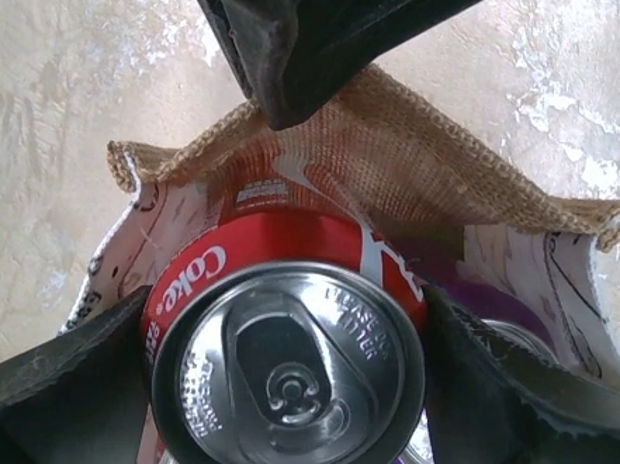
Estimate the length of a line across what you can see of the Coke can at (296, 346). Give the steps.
True size ≈ 6.0 cm
Endpoints: (163, 274), (418, 413)
Size in pixels = √((418 − 163)² + (413 − 274)²) = 290 px
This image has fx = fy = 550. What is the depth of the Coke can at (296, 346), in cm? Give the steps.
Distance = focal length × true size / size in pixels = 550 × 6.0 / 290 = 11.4 cm
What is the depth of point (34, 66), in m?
0.276
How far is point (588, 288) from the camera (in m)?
0.131
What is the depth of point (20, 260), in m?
0.283
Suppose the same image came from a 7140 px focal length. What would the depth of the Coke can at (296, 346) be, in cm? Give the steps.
Distance = focal length × true size / size in pixels = 7140 × 6.0 / 290 = 147.7 cm
